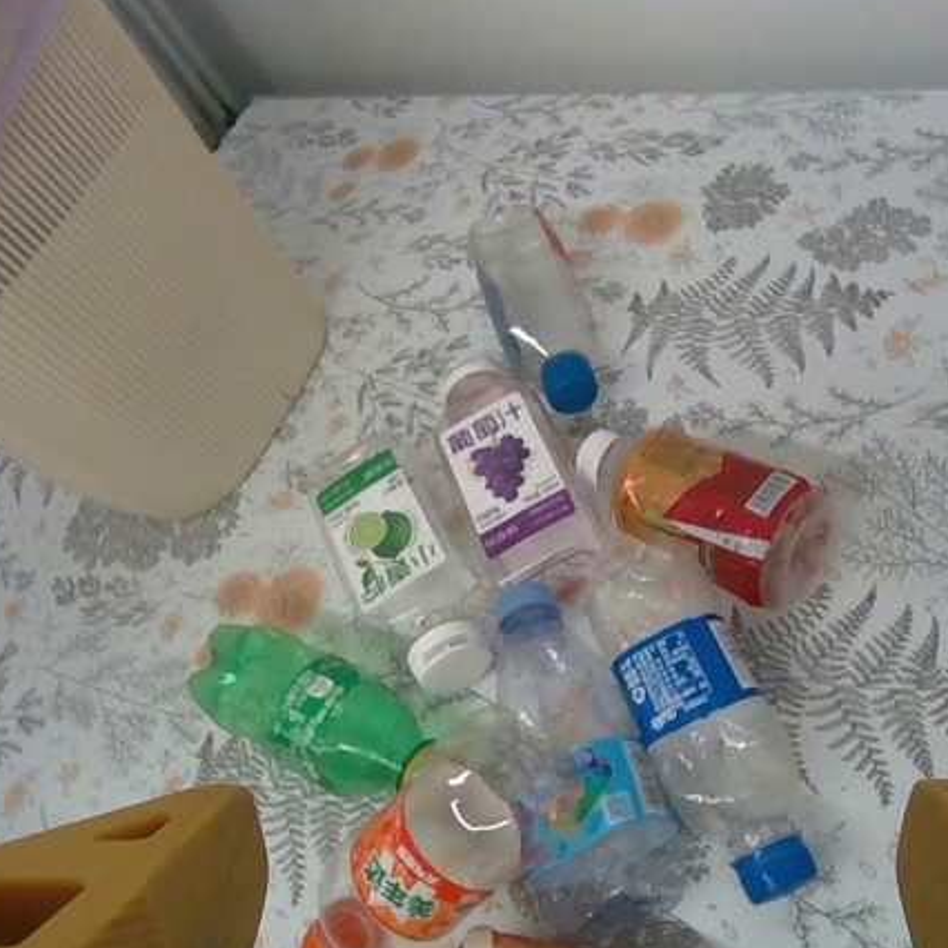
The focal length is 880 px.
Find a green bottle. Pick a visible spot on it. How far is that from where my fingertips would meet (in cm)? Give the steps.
Where the fingertips would meet: at (581, 827), depth ≈ 9.4 cm
Green bottle: at (270, 688), depth ≈ 42.9 cm
Ahead = object depth - fingertip depth = 42.9 - 9.4 = 33.5 cm
Right of the fingertips ≈ -15.1 cm
Down from the fingertips ≈ 5.5 cm
Straight-line distance = sqrt(ahead^2 + right^2 + down^2) = sqrt(33.5^2 + (-15.1)^2 + 5.5^2) = 37.2 cm
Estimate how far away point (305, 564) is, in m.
0.54
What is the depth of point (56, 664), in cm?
56.9
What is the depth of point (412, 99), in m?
0.76
